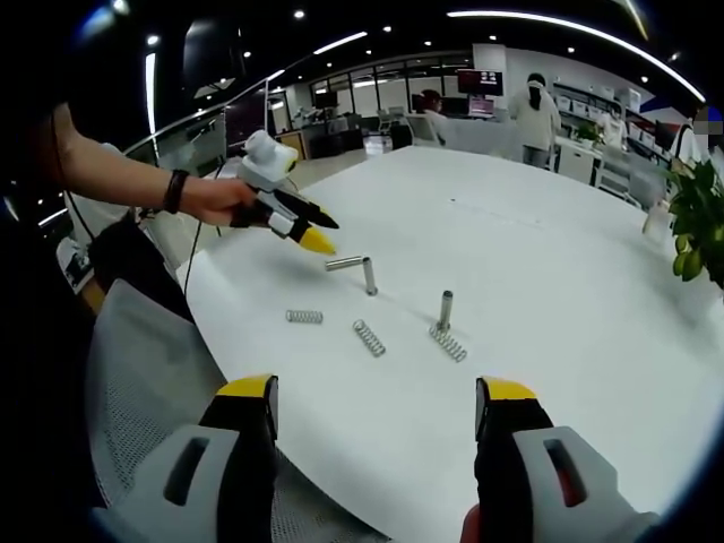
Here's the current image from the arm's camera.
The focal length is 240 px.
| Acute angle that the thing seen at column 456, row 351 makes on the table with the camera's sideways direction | 58 degrees |
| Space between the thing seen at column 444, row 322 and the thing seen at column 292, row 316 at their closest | 5.8 in |
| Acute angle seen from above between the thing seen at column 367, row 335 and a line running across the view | 60 degrees |
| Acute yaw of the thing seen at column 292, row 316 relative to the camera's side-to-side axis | 9 degrees |
